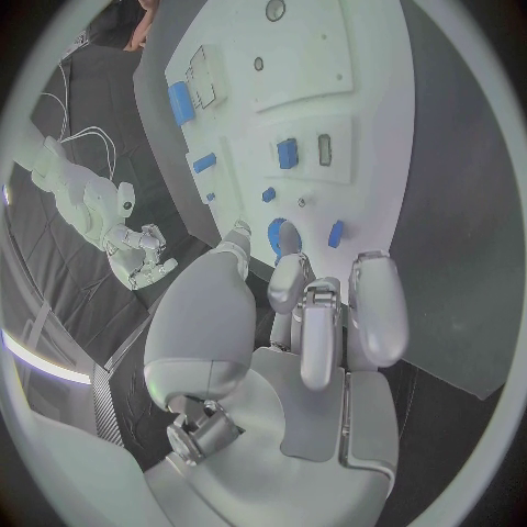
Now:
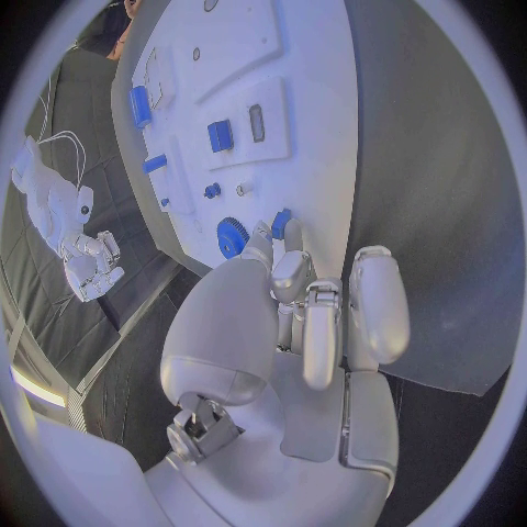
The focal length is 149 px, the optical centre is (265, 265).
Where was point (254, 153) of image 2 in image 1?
[318, 173]
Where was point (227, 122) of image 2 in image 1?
[294, 141]
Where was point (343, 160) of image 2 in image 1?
[393, 196]
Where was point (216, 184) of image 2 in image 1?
[272, 189]
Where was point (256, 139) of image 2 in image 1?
[322, 163]
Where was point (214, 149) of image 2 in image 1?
[282, 166]
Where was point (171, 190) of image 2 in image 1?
[219, 187]
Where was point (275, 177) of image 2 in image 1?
[333, 196]
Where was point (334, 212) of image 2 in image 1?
[380, 232]
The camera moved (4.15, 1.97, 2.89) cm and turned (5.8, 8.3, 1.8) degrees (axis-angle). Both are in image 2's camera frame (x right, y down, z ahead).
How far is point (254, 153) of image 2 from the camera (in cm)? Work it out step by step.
Match in image 1: (318, 173)
Lens distortion: too large to triangulate
Estimated depth ~ 11.9 cm
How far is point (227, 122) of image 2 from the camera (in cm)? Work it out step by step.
Match in image 1: (294, 141)
Lens distortion: too large to triangulate
Estimated depth ~ 11.1 cm
